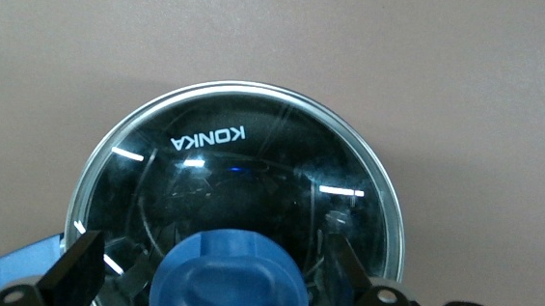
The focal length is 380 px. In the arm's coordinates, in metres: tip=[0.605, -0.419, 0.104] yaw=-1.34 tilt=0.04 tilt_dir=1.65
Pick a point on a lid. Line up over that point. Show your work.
Lid: at (248, 156)
Where the gripper would land: (215, 240)
Error right in the image ≈ 0.014 m
Error up in the image ≈ 0.032 m
Image right, in the arm's axes = (cos(yaw), sin(yaw)) = (cos(-1.34), sin(-1.34)) = (0.229, -0.973)
Image up, in the arm's axes = (-sin(yaw), cos(yaw)) = (0.973, 0.229)
Move = error right × image right + error up × image up = 0.014 × (0.229, -0.973) + 0.032 × (0.973, 0.229) = (0.034, -0.006) m
Goal = tip + move = (0.605, -0.419) + (0.034, -0.006) = (0.639, -0.425) m
Length of the move = √(0.034² + (-0.006)²) = 0.035 m
Lined up before the move (within 0.02 m)? 0.035 ≥ 0.02, so no
